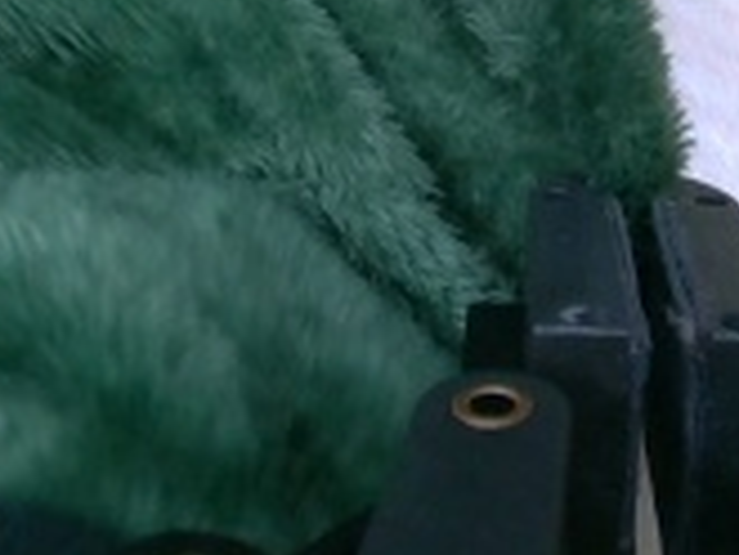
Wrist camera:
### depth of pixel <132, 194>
93mm

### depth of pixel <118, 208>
92mm

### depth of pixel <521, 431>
66mm

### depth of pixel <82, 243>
89mm

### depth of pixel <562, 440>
65mm

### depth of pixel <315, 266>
96mm

